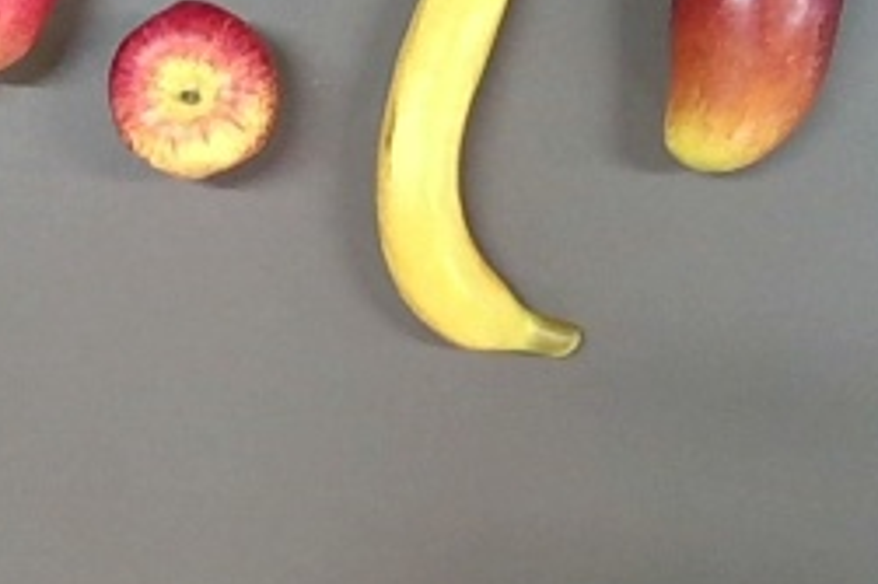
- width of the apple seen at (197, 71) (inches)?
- Roughly 2.8 inches
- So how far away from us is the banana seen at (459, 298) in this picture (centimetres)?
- Roughly 60.0 centimetres
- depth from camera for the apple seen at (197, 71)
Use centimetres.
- Roughly 55.9 centimetres
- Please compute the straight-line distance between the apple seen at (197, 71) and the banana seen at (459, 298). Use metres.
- Roughly 0.151 metres
